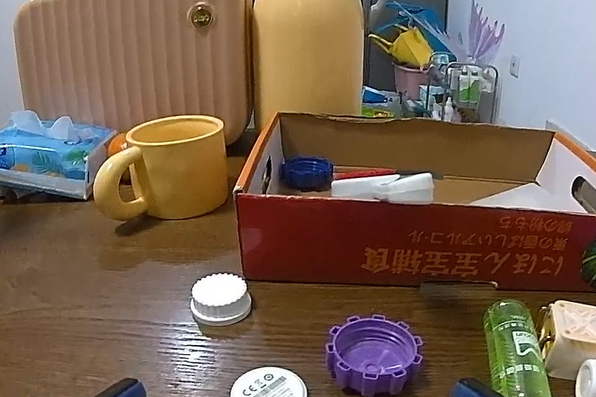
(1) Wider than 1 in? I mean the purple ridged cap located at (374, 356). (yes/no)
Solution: yes
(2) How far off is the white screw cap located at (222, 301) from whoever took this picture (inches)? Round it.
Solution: 12
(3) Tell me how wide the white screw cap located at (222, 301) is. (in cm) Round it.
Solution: 4
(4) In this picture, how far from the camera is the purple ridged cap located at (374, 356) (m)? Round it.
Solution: 0.27
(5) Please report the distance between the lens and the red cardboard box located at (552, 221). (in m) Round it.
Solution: 0.30
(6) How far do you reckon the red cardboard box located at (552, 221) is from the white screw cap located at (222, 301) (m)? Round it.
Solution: 0.23
